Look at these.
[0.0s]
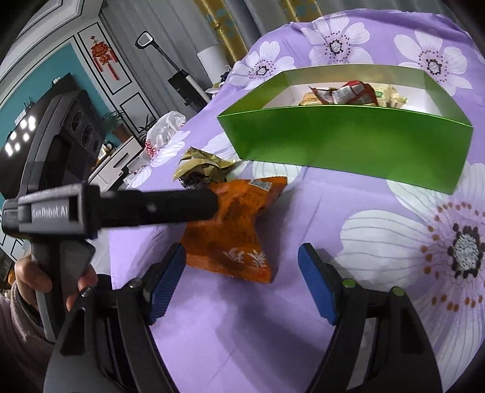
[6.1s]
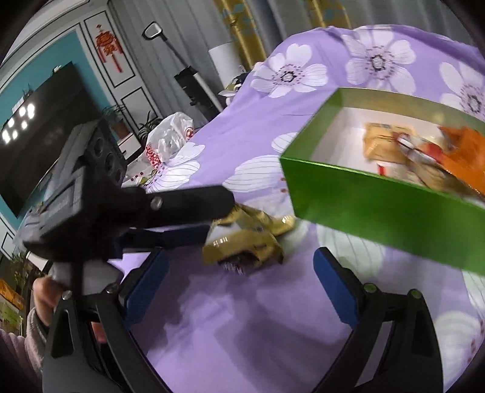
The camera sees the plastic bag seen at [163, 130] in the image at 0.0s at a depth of 77 centimeters.
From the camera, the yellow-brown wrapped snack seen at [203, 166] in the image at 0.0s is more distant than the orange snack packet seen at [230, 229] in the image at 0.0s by 8 centimeters.
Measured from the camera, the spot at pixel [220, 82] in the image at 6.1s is 121 centimeters away.
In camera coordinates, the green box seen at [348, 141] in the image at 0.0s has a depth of 14 centimeters.
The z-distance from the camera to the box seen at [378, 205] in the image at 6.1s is 10 centimeters.
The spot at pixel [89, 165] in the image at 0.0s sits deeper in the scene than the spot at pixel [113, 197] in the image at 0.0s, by 6 centimeters.
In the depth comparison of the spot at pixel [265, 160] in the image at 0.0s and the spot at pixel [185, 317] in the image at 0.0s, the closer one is the spot at pixel [185, 317] in the image at 0.0s.
